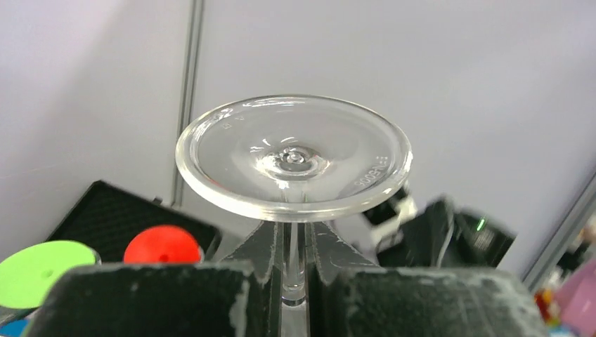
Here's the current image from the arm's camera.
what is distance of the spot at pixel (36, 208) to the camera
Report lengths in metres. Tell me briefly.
Relative to the camera, the spot at pixel (36, 208) sits at a depth of 0.63 m.

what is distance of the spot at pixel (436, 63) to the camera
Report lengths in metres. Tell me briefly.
Relative to the camera, the spot at pixel (436, 63) sits at a depth of 0.67 m.

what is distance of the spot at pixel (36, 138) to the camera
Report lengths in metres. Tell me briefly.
Relative to the camera, the spot at pixel (36, 138) sits at a depth of 0.58 m.

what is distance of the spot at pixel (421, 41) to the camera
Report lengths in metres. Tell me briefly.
Relative to the camera, the spot at pixel (421, 41) sits at a depth of 0.66 m.

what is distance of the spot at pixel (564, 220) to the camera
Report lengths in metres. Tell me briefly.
Relative to the camera, the spot at pixel (564, 220) sits at a depth of 0.67 m.

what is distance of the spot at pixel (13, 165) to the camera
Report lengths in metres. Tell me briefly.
Relative to the camera, the spot at pixel (13, 165) sits at a depth of 0.56 m.

